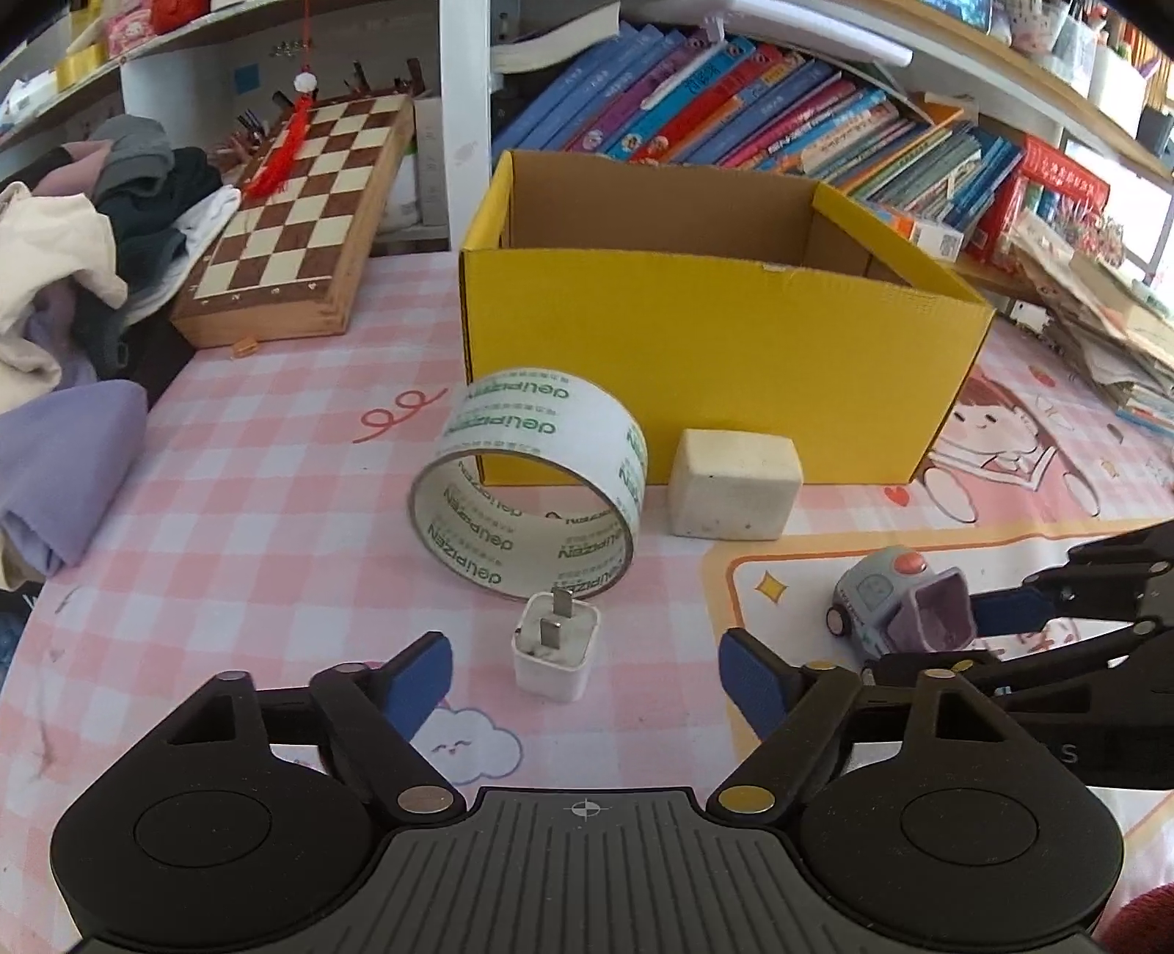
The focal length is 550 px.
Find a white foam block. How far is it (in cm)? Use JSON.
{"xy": [734, 485], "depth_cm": 22.4}
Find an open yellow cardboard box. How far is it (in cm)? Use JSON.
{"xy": [720, 353], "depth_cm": 21.1}
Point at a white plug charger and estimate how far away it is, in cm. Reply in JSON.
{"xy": [556, 646], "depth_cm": 17.5}
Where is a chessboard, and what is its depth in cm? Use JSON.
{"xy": [301, 221], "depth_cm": 33.8}
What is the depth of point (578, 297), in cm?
19.1
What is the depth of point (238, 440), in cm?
27.8
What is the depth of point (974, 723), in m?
0.07
